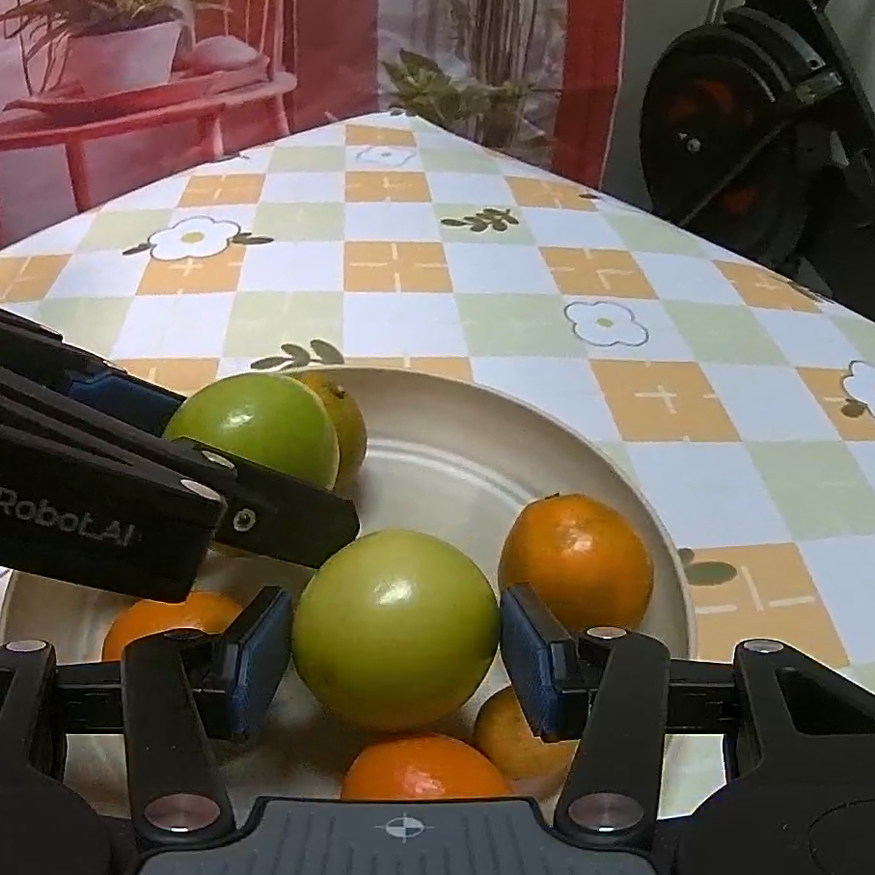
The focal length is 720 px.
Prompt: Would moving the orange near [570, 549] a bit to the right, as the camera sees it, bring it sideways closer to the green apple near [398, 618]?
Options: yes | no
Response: no

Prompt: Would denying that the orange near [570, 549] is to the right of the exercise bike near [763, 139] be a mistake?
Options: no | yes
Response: no

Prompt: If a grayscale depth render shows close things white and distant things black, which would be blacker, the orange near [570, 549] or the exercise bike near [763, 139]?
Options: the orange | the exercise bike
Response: the exercise bike

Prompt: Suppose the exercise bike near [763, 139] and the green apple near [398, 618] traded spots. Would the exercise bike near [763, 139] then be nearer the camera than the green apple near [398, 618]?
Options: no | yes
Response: yes

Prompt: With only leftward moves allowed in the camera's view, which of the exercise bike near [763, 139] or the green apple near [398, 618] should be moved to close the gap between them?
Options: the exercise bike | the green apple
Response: the exercise bike

